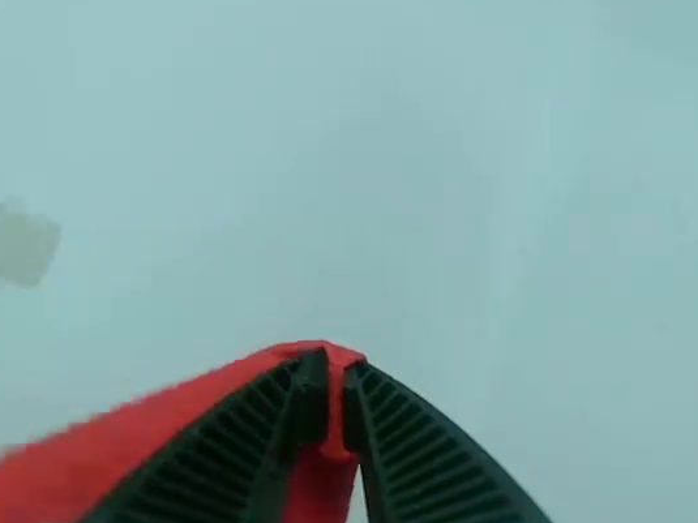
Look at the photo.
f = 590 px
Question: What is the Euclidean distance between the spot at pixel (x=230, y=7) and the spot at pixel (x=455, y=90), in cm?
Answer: Somewhere around 24.5 cm.

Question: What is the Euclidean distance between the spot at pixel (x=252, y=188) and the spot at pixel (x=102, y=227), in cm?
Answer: Somewhere around 13.5 cm.

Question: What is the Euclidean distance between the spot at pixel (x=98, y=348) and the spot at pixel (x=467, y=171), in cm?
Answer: Somewhere around 41.1 cm.

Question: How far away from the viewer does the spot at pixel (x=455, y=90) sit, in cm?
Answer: It's about 63.0 cm away.

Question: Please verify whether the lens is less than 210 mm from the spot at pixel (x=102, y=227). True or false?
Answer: false

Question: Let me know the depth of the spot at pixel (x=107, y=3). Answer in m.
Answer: 0.500 m.

